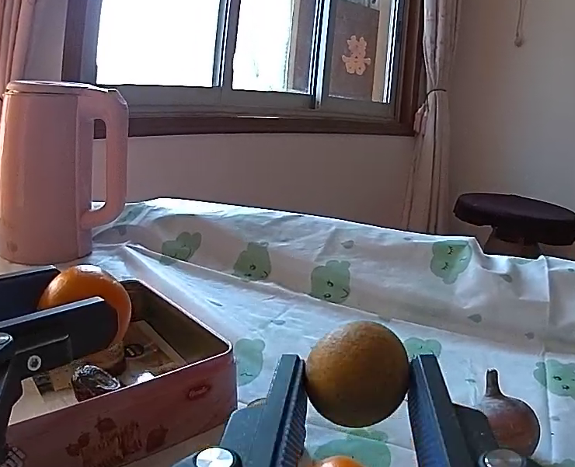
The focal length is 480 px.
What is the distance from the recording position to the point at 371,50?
7.541 ft

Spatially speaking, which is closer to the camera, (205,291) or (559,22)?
(205,291)

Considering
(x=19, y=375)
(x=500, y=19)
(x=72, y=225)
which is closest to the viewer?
(x=19, y=375)

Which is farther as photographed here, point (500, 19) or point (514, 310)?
point (500, 19)

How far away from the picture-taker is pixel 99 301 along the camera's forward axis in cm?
15.3

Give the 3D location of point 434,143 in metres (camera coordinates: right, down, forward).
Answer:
(0.753, -0.471, 2.357)

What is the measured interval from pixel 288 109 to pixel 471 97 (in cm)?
120.1

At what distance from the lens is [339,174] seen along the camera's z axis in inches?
82.26

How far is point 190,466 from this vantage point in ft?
0.247

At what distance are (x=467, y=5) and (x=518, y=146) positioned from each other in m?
0.895

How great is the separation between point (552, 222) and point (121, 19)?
6.028 feet

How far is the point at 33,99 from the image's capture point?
1.602 ft

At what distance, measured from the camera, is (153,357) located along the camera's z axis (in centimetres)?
35.2

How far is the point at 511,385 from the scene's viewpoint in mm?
323

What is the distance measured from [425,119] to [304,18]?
33.57 inches

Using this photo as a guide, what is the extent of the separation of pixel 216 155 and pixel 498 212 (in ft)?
3.988

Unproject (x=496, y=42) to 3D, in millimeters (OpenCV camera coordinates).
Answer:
(1130, -1081, 2324)

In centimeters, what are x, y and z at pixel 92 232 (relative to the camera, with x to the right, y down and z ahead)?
(-25.6, -0.2, 58.7)

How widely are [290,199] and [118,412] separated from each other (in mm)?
1697

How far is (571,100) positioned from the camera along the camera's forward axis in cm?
208.8

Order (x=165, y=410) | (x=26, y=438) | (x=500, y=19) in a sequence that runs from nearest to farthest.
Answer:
(x=26, y=438) < (x=165, y=410) < (x=500, y=19)

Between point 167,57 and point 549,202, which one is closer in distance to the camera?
point 167,57

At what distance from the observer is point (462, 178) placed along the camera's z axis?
256.2cm
